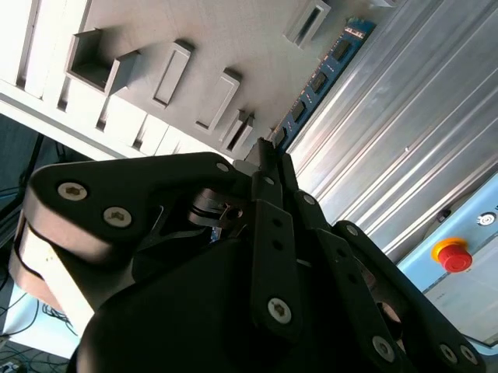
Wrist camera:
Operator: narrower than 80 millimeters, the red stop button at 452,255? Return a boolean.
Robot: true
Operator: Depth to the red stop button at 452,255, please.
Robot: approximately 0.313 meters
